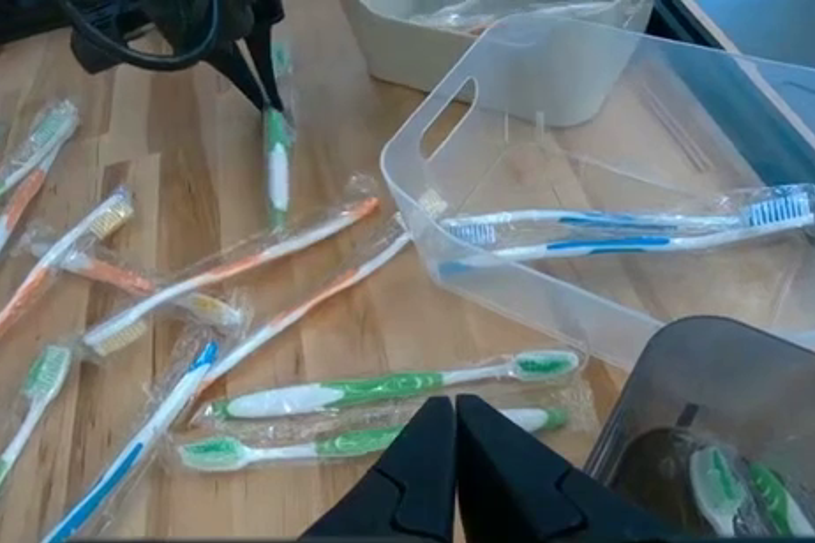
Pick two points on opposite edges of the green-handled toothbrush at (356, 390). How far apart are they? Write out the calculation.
Real size ≈ 18.7 cm
Opposite edges: (208, 412), (579, 359)
Apparent size = √((579 − 208)² + (412 − 359)²) = 375 px
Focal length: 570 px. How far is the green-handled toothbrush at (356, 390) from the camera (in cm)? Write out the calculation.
Distance = focal length × real size ÷ apparent size = 570 × 18.7 ÷ 375 = 28.4 cm
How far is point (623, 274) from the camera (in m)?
0.301
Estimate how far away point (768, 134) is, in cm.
30.1
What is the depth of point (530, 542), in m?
0.061
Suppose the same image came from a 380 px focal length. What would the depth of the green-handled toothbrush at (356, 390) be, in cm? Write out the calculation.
Distance = focal length × real size ÷ apparent size = 380 × 18.7 ÷ 375 = 18.9 cm
